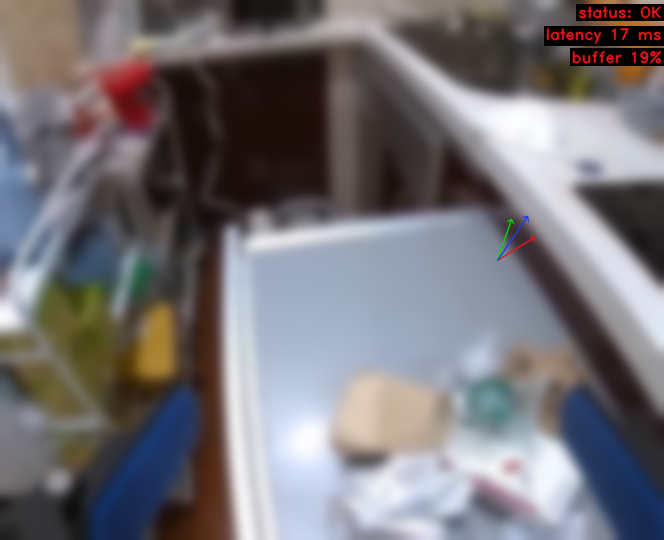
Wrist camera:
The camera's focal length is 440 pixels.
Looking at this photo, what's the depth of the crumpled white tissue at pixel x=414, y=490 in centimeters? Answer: 28.2 cm.
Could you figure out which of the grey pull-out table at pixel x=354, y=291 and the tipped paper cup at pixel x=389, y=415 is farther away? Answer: The grey pull-out table.
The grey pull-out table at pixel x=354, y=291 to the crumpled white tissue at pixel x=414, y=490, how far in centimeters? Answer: 27.1 cm.
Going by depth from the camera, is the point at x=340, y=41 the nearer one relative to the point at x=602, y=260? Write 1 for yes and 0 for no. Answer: 0
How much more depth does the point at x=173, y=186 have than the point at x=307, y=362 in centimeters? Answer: 83.8 cm.
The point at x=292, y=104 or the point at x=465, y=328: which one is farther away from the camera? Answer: The point at x=292, y=104.
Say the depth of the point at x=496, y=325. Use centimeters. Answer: 46.4 cm.
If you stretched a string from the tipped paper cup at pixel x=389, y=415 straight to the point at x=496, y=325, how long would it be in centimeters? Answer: 19.7 cm.
